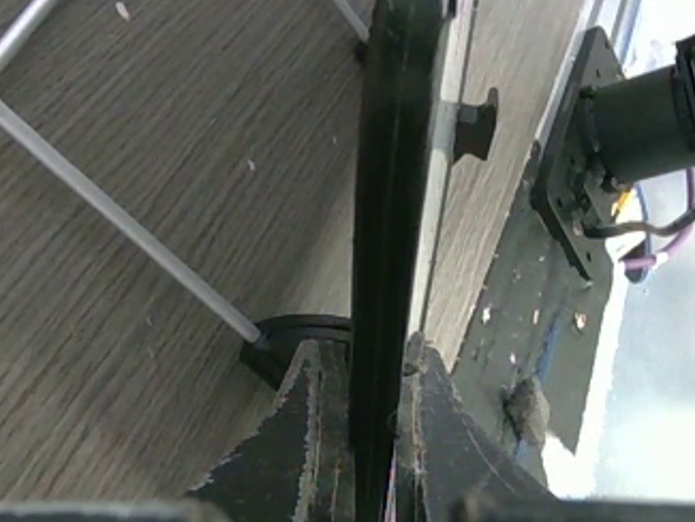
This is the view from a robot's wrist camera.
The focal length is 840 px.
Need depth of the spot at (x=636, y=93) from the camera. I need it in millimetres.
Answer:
482 mm
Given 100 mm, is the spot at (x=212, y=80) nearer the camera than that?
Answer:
No
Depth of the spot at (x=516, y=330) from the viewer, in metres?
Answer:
0.406 m
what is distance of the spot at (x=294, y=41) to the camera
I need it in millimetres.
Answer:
309 mm
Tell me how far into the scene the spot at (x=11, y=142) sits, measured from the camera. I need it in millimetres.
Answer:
210 mm
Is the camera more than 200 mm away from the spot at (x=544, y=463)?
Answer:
Yes
